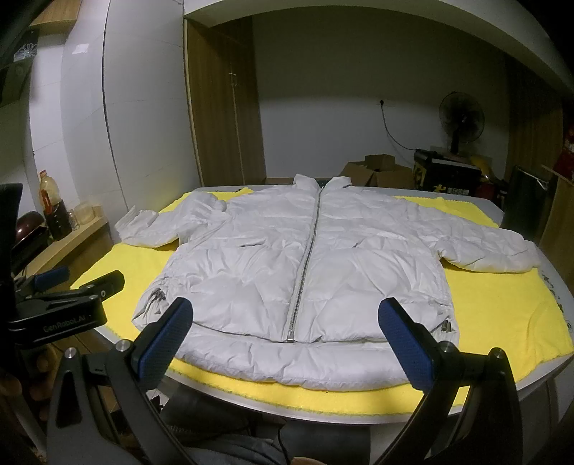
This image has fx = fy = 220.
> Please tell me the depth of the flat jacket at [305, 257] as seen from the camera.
16.0 inches
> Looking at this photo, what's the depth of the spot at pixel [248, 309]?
11.7 inches
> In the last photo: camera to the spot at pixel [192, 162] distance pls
38.4 inches
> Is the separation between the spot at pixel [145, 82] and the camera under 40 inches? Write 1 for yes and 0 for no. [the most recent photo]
1
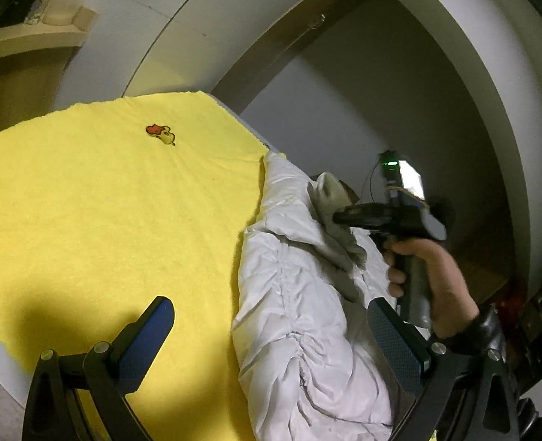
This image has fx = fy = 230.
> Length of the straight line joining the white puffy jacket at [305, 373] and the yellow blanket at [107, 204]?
10.3 inches
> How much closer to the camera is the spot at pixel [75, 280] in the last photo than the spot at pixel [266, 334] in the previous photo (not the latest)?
5.4 inches
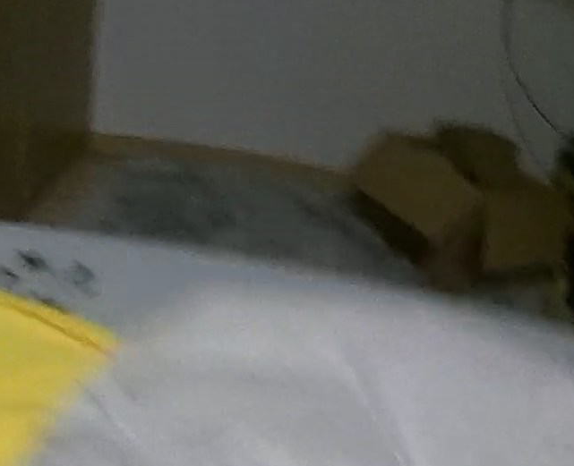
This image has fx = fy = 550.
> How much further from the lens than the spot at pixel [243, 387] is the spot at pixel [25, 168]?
32.7 inches
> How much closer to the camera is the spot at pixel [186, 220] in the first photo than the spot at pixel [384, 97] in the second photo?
41.2 inches
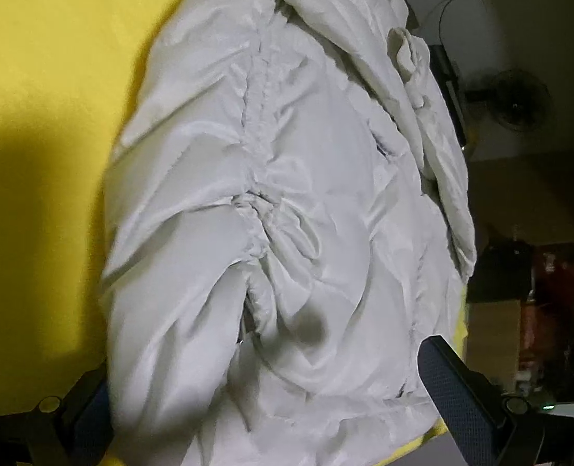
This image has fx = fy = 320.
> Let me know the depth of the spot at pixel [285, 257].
5.5 inches
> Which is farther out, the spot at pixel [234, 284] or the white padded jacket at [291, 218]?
the white padded jacket at [291, 218]
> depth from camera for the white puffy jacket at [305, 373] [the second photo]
7.6 inches
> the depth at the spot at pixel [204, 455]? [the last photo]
3.8 inches
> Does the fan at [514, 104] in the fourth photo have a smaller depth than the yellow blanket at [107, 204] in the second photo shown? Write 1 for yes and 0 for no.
0
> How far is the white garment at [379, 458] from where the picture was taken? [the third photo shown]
10.7 inches
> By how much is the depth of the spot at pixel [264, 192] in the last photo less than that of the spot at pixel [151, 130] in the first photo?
20.9 inches
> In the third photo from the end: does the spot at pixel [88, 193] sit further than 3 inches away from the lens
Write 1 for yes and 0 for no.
1
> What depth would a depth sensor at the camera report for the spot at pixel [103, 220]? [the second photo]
7.0 inches
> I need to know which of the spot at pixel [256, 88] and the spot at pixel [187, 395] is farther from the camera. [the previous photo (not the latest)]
the spot at pixel [256, 88]
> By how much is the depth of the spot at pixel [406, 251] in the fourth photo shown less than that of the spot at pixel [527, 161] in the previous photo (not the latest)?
55.0 inches
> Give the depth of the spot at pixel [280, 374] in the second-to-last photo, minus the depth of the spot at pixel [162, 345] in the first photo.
9.0 inches
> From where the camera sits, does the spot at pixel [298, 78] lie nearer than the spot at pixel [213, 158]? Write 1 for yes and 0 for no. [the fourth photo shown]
0
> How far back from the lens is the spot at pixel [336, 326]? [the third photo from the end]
11.1 inches
